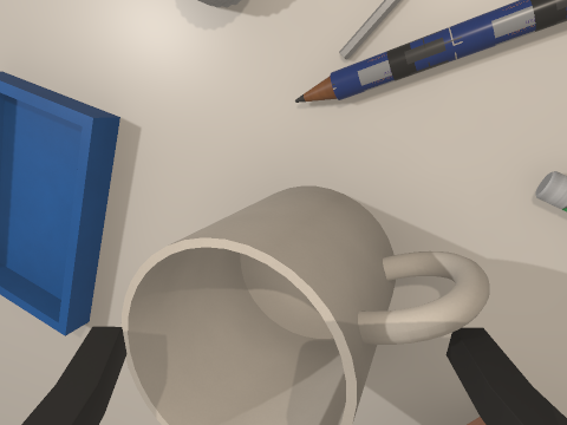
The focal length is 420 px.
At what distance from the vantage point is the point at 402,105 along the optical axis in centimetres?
18.8

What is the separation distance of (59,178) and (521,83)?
0.853 feet

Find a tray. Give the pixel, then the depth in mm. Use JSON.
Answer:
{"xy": [37, 195], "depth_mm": 278}

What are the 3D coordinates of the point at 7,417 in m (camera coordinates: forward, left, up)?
(0.358, 0.247, -0.184)

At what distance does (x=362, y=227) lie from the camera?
0.181 meters

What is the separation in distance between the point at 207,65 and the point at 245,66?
0.022m

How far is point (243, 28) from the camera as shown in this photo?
0.671ft

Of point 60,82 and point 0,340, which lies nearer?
point 60,82

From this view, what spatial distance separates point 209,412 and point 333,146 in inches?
5.03

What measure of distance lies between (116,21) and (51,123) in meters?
0.080

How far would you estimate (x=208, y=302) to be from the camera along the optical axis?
0.198 metres

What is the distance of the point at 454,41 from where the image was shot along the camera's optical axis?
0.540 feet

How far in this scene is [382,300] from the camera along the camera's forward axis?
0.540 ft

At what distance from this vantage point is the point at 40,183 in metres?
0.274

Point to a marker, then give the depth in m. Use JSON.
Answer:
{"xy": [451, 45], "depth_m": 0.165}

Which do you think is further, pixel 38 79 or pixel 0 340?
pixel 0 340

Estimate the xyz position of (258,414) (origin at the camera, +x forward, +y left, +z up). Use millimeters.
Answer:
(167, 10, -81)

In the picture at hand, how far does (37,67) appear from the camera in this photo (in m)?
0.257

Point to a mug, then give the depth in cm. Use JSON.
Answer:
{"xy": [264, 329], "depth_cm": 22.1}

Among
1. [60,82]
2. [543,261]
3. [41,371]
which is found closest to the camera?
[543,261]
